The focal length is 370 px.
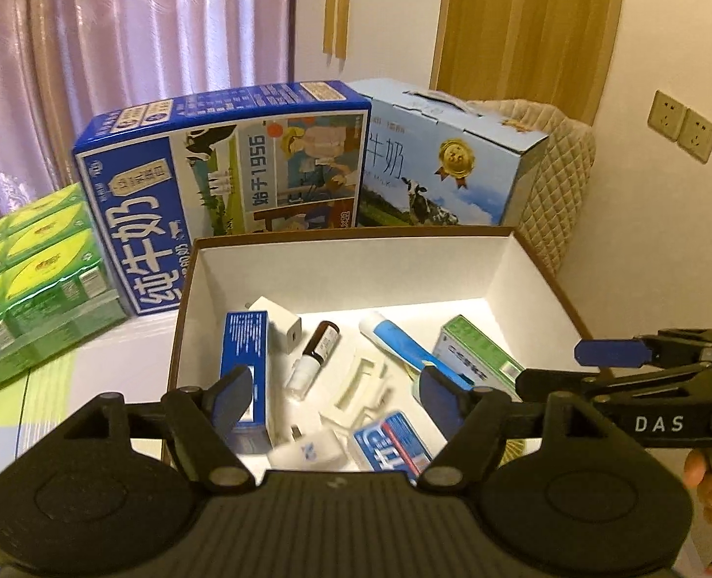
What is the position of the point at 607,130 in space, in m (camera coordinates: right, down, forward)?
(0.610, -0.375, 0.662)

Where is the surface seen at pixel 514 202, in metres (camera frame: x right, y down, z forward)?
(0.189, -0.101, 0.397)

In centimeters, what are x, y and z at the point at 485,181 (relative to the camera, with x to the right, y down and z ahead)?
(14.5, -11.9, 37.8)

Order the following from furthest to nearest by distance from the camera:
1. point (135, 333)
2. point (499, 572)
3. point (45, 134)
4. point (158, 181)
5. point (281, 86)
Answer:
point (45, 134)
point (135, 333)
point (281, 86)
point (158, 181)
point (499, 572)

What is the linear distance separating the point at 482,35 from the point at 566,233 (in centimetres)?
51.6

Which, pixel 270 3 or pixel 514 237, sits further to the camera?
pixel 270 3

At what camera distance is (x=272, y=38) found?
1.006 m

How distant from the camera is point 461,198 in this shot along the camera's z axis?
1.353 ft

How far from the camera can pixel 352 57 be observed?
0.703m

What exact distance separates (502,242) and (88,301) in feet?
1.548

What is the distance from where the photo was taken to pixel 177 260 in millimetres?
358

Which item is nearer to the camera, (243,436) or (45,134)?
(243,436)

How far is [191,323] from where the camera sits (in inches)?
11.18

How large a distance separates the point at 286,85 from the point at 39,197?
4.256ft

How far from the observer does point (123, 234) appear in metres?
0.308

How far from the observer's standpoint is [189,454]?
0.065m

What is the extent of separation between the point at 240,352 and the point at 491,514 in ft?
0.916

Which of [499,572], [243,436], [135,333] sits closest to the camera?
[499,572]

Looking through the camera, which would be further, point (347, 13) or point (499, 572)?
point (347, 13)

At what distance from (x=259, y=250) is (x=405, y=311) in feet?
0.629

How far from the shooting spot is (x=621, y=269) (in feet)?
2.392

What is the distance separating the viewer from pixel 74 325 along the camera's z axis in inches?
12.71

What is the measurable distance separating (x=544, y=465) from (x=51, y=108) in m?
1.362
